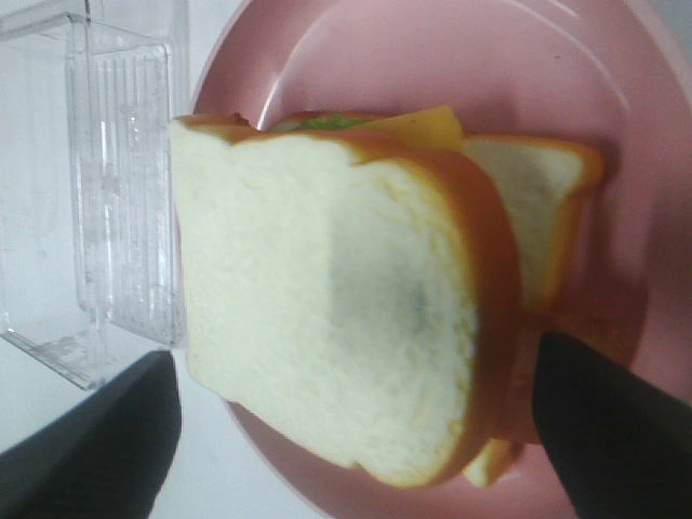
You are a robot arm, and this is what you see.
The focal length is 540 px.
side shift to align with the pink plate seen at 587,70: 0.067 m to the right
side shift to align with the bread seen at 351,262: 0.002 m to the right
